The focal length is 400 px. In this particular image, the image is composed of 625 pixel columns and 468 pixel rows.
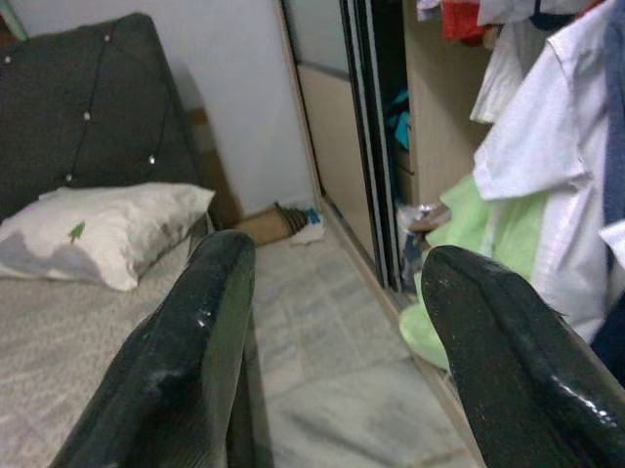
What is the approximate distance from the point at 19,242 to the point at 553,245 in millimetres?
1192

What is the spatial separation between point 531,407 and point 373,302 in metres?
1.289

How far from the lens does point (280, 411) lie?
3.305 feet

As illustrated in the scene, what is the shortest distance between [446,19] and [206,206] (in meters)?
0.763

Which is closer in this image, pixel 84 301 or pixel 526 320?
pixel 526 320

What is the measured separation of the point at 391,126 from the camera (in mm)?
1050

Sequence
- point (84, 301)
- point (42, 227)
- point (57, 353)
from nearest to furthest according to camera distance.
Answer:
point (57, 353) → point (84, 301) → point (42, 227)

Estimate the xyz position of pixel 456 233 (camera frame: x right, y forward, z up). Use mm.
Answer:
(258, 725, 1)

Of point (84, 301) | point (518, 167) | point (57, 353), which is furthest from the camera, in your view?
point (84, 301)

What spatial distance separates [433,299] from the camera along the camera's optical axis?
0.333ft

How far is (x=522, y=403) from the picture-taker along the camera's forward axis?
2.49 inches

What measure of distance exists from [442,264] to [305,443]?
956mm

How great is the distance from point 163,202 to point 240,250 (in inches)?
41.00

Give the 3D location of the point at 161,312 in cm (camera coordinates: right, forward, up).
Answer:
(-2.5, 6.6, -1.3)

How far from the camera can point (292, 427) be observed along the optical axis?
37.84 inches

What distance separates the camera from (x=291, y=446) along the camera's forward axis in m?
0.921

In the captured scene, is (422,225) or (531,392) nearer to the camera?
(531,392)

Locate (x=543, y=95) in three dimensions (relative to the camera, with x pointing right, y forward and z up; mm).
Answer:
(278, 481, 170)

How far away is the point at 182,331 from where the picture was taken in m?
0.062

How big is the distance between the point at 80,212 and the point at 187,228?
263 mm

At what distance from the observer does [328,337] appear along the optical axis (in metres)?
1.217

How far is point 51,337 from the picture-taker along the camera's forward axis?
0.782m
